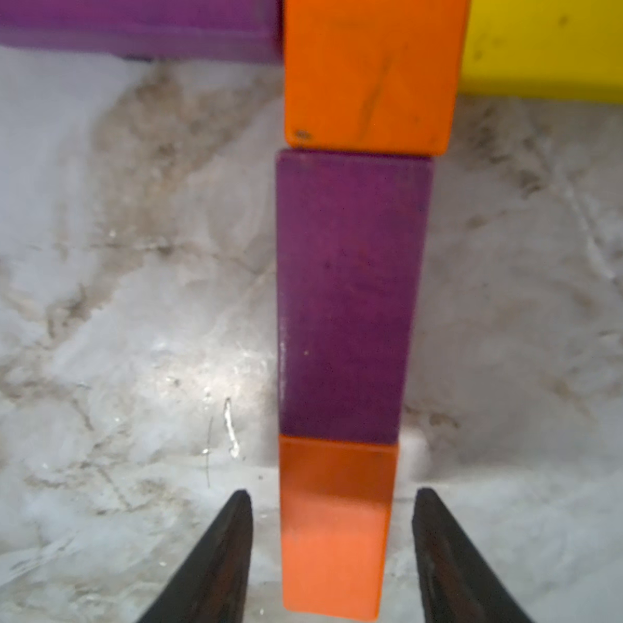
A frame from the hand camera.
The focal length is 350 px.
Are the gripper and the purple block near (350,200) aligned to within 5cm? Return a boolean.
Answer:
False
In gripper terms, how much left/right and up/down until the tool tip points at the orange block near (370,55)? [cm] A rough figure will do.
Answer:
Right: 1cm, then up: 10cm.
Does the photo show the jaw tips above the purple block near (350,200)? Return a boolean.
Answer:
False.
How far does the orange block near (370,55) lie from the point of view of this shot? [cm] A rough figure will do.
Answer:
About 6cm.
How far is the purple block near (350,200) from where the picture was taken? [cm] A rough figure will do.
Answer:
About 6cm.
